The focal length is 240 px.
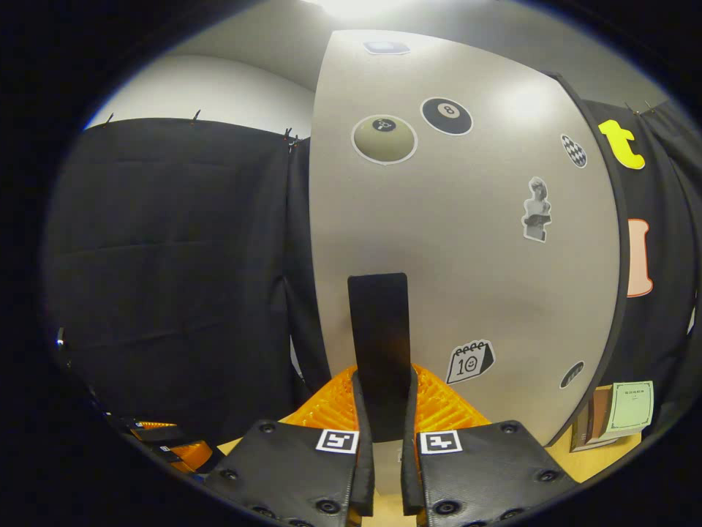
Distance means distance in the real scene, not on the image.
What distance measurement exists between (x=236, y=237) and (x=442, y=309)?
3.511 ft

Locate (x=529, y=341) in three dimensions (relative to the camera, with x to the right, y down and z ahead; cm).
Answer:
(16.7, 8.5, 16.3)

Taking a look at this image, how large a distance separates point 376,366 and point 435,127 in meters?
0.207

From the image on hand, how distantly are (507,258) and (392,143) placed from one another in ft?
0.471

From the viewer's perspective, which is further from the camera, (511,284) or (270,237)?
(270,237)

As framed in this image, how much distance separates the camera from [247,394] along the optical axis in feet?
2.943

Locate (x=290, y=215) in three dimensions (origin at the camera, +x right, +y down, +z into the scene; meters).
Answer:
(-0.320, -0.280, 1.170)

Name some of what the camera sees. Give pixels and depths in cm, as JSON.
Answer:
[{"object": "black vertical door handle", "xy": [379, 329], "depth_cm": 11.8}]

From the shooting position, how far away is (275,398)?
0.989 m

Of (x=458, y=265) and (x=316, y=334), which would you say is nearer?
(x=458, y=265)

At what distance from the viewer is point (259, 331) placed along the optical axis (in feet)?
3.369

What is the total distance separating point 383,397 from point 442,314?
82mm

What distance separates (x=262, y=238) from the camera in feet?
3.636

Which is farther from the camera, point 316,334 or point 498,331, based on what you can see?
point 316,334

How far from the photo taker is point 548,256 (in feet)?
0.526

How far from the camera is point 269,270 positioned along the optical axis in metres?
1.111

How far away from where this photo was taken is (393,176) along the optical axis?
160 millimetres

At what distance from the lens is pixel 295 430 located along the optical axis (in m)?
0.066
